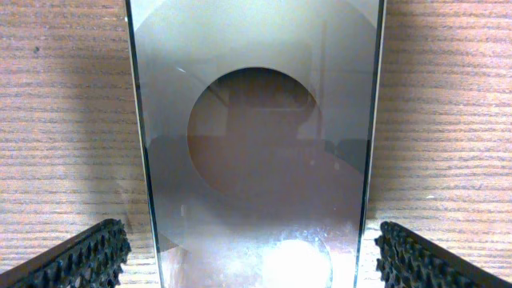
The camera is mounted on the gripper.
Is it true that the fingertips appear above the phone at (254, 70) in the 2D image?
no

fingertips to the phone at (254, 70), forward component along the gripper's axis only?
approximately 14 mm

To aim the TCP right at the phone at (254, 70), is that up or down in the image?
up

